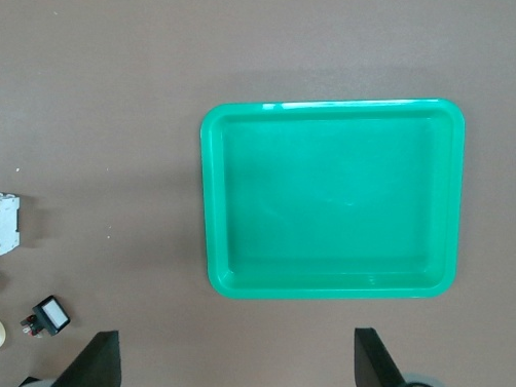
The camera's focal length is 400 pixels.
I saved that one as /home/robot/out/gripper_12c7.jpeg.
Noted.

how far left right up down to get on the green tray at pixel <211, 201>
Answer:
left 5.5cm and up 0.4cm
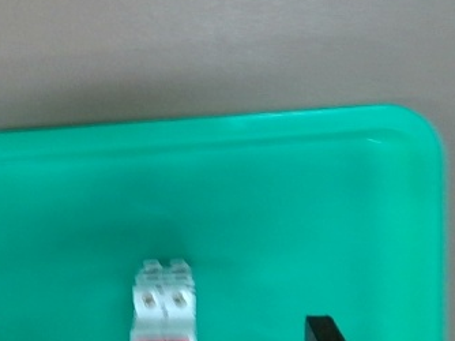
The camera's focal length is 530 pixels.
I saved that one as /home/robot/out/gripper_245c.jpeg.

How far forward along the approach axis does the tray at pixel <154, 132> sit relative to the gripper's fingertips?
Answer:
15.1cm
